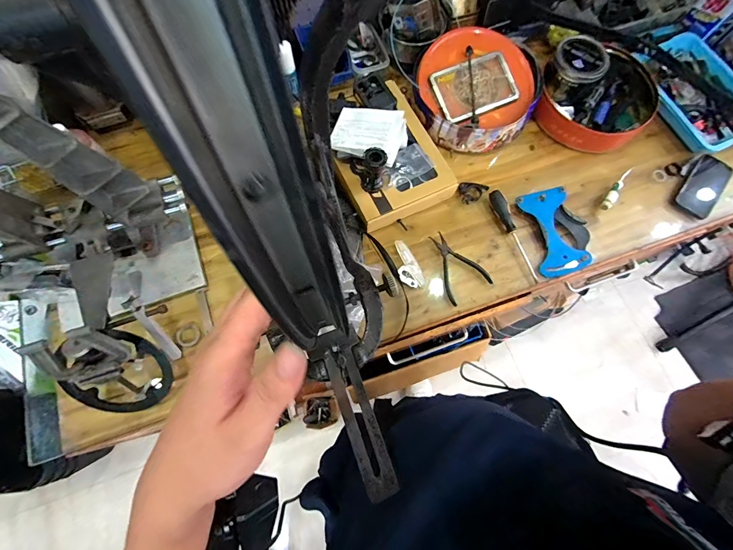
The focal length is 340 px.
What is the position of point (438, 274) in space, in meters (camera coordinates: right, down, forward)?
(0.157, -0.001, 0.736)

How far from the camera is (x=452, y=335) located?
2.999 feet

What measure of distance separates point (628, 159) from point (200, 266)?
103.0 cm

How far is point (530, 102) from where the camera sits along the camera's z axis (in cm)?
79.6

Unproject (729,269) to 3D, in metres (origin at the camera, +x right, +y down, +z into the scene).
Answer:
(1.785, -0.025, 1.658)

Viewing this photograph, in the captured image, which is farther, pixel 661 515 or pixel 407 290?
pixel 407 290

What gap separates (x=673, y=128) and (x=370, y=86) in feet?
2.575

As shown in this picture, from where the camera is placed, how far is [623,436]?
1.443m

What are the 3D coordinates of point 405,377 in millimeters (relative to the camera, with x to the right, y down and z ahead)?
(109, 286, 938)

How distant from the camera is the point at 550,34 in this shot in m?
0.890

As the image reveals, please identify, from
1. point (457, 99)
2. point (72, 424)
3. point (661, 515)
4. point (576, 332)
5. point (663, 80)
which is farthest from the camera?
point (576, 332)

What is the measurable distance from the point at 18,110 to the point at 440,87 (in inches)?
28.51

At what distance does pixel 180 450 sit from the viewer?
0.613 ft

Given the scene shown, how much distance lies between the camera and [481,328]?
3.090 ft

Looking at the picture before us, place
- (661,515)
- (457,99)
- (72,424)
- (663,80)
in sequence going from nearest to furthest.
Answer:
1. (661,515)
2. (72,424)
3. (457,99)
4. (663,80)

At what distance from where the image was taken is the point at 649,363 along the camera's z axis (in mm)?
1538

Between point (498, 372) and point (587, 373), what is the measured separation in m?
0.474

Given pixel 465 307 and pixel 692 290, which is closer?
pixel 465 307

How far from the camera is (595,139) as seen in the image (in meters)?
0.814

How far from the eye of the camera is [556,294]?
1.144 metres

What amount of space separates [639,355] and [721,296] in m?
0.550

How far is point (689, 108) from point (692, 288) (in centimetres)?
117.2

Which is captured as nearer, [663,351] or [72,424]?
[72,424]
